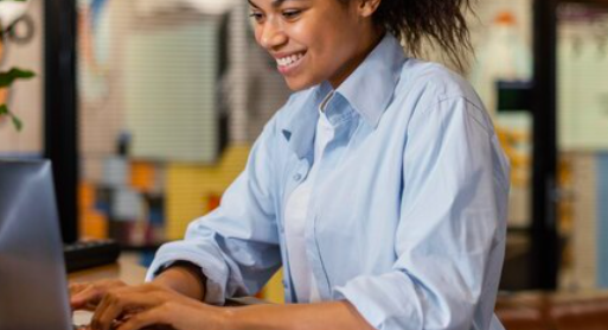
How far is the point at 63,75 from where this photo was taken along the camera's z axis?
5.39 m

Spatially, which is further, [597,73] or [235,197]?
[597,73]

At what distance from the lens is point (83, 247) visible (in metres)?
2.39

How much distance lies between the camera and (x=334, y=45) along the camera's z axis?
179cm

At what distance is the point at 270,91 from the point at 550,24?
1665mm

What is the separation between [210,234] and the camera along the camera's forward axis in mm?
1945

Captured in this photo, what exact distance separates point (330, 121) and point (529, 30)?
4.77m

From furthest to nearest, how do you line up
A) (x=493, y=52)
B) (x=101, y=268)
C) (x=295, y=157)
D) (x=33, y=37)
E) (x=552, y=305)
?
(x=493, y=52) > (x=33, y=37) > (x=552, y=305) > (x=101, y=268) > (x=295, y=157)

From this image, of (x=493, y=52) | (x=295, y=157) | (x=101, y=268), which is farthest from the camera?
(x=493, y=52)

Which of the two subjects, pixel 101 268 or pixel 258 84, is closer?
pixel 101 268

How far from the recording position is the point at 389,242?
1698mm

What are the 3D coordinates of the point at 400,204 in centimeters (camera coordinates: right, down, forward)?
(13, 5, 168)

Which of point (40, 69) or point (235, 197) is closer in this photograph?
point (235, 197)

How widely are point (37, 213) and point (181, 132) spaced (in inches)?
170

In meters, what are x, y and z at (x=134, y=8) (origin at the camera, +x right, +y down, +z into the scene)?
(-0.77, -0.71, 5.48)

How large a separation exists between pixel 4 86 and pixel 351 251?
4.00 ft

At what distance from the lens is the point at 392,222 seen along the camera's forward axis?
5.53 ft

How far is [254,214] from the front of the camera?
1965mm

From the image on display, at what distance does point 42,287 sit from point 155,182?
429cm

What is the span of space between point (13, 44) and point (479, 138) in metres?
3.99

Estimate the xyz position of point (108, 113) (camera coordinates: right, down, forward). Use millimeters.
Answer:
(-886, -233, 5480)

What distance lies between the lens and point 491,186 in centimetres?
159

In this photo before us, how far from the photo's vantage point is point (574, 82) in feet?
21.5
